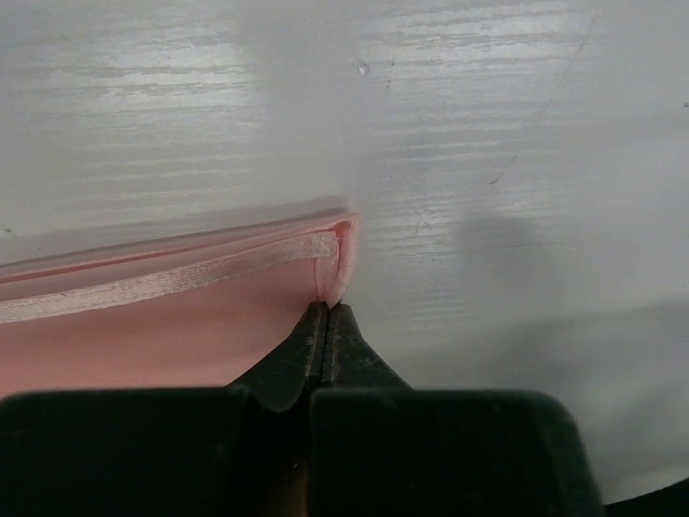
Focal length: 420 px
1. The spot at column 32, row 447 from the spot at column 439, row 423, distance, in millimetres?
I'd say 30 millimetres.
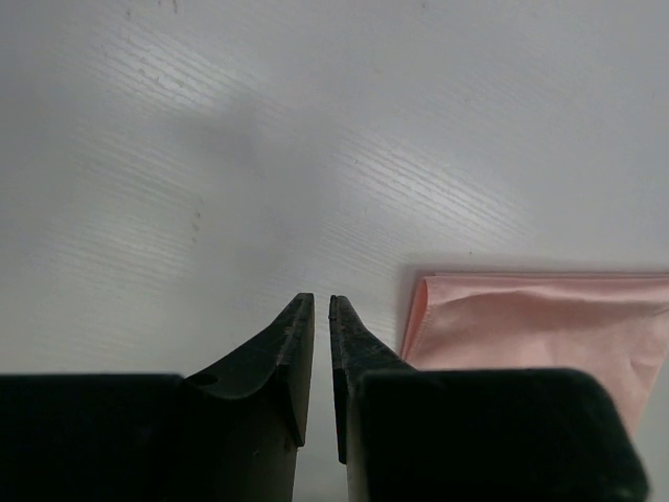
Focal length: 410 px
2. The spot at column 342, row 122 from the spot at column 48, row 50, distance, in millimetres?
I'd say 148 millimetres.
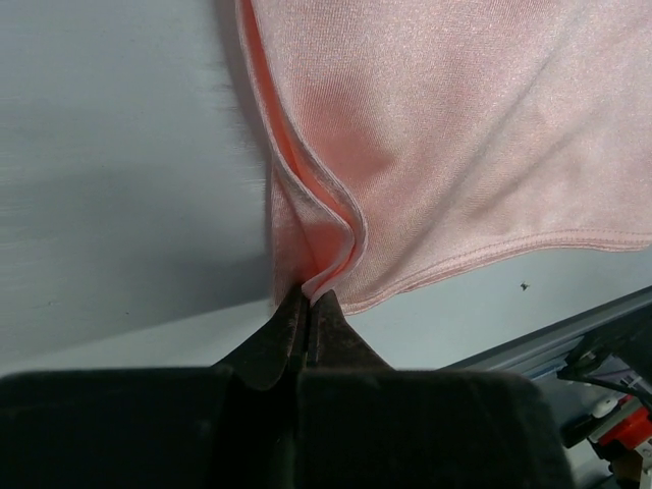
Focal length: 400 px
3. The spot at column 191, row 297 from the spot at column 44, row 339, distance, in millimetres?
I'd say 42 millimetres.
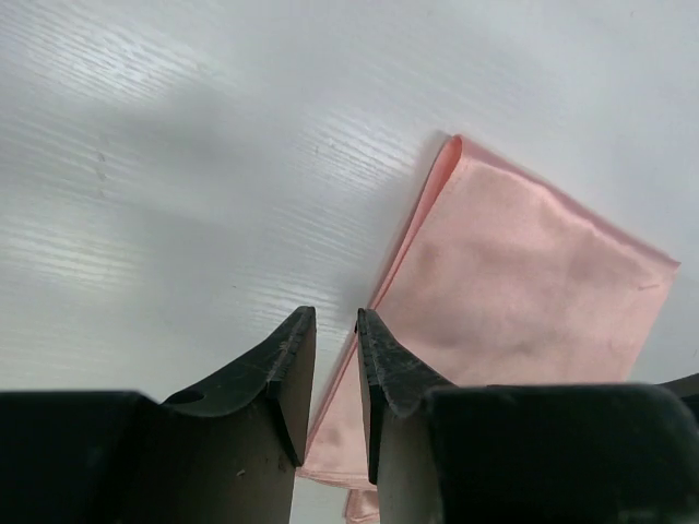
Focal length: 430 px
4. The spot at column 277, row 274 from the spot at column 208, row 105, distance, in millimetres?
I'd say 91 millimetres.
